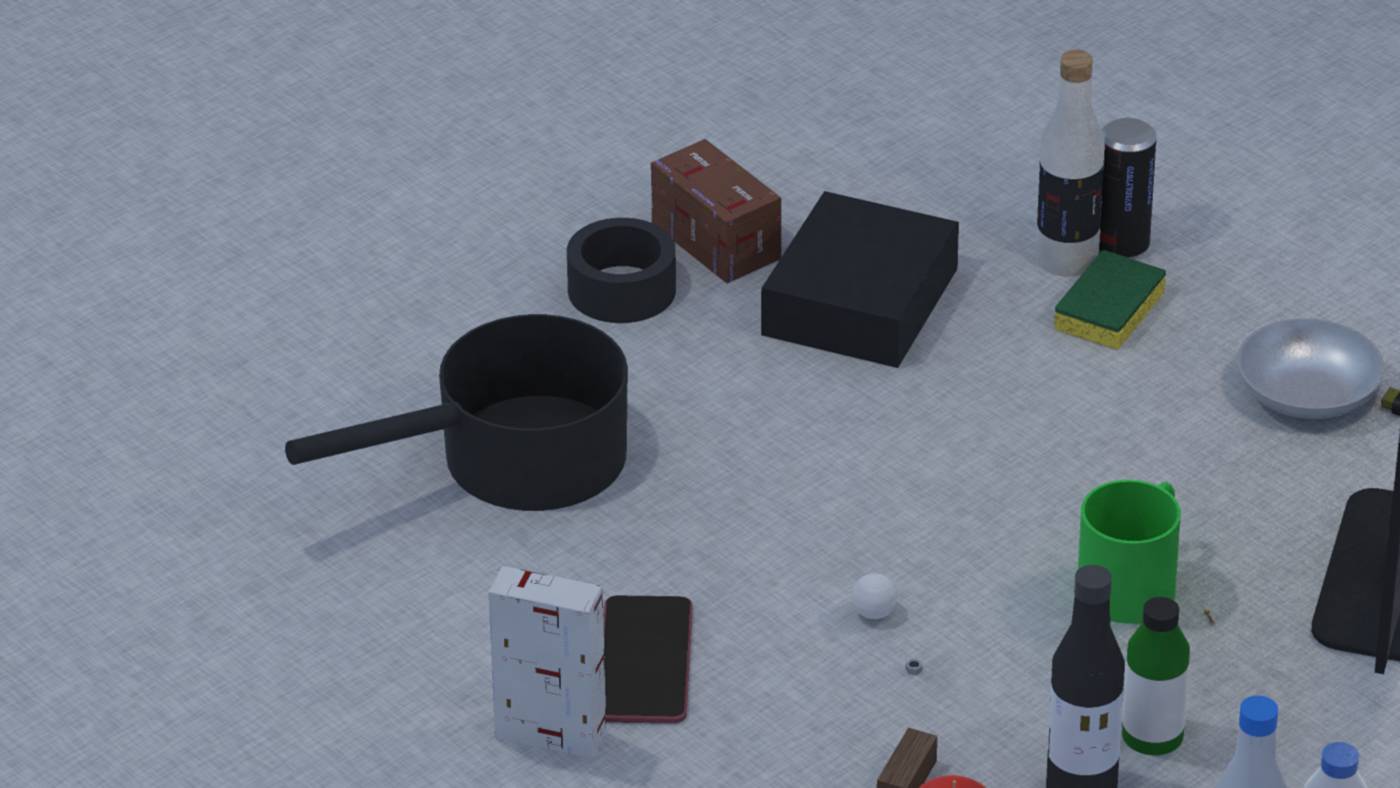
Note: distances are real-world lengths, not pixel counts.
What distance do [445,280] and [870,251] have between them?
0.409 metres

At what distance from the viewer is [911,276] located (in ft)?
15.028

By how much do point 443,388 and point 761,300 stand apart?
352 millimetres

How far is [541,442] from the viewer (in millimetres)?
4354

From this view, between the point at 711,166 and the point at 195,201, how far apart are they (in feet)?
1.676

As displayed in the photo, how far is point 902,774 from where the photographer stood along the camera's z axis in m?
4.088

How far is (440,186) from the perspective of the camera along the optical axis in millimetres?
4796

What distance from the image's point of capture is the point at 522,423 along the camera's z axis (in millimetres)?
4498

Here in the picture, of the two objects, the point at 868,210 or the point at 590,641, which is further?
the point at 868,210

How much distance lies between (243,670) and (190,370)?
1.405 ft

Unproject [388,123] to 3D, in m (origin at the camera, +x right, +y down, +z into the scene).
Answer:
(-0.310, -0.269, 4.880)

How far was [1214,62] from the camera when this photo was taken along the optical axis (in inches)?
195.01

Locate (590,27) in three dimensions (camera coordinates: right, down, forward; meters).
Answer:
(-0.112, -0.374, 5.011)

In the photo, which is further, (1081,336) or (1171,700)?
(1081,336)

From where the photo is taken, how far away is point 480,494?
14.481ft

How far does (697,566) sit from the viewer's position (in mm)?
4344

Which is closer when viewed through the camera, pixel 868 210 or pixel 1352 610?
pixel 1352 610
